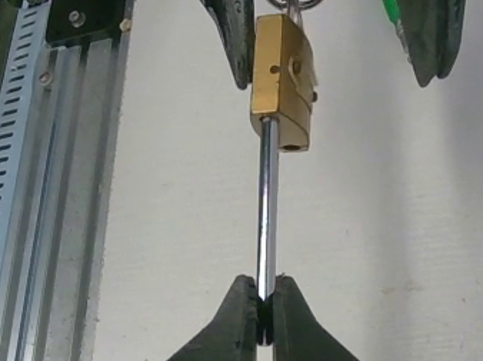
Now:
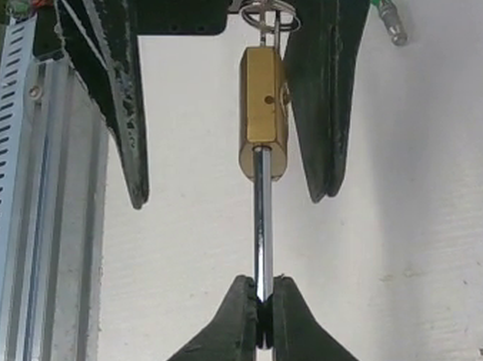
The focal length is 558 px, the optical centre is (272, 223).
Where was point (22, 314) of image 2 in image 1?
[18, 299]
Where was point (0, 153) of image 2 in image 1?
[5, 136]
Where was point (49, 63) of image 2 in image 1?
[61, 50]
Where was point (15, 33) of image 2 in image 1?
[27, 17]
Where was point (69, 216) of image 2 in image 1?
[72, 205]
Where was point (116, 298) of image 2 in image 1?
[116, 291]
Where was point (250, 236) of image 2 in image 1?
[253, 237]
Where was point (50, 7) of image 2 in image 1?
out of view
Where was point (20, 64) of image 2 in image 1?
[31, 49]
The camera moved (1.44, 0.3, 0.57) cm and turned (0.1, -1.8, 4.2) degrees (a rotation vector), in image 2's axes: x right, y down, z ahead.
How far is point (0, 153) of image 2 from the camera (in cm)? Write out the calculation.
Match in image 1: (5, 136)
Lens distortion: small
Without the rotation = (5, 136) rotated by (-0.1, 1.8, -4.2) degrees = (21, 157)
Shift in x = 21 − 0 = 21 px
Pixels from centre = 21 − 272 = -251 px
Depth = (focal length × move right − pixels from centre × move ahead) / shift = (558 × 1.44 − (-251) × 0.57) / 21 = (803.52 − (-143.07)) / 21 = 946.59 / 21 = 45.1 cm
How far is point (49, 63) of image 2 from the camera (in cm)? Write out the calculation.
Match in image 1: (61, 50)
Lens distortion: small
Without the rotation = (61, 50) rotated by (-0.1, 1.8, -4.2) degrees = (69, 68)
Shift in x = 69 − 49 = 20 px
Pixels from centre = 69 − 272 = -203 px
Depth = (focal length × move right − pixels from centre × move ahead) / shift = (558 × 1.44 − (-203) × 0.57) / 20 = (803.52 − (-115.71)) / 20 = 919.23 / 20 = 46.0 cm
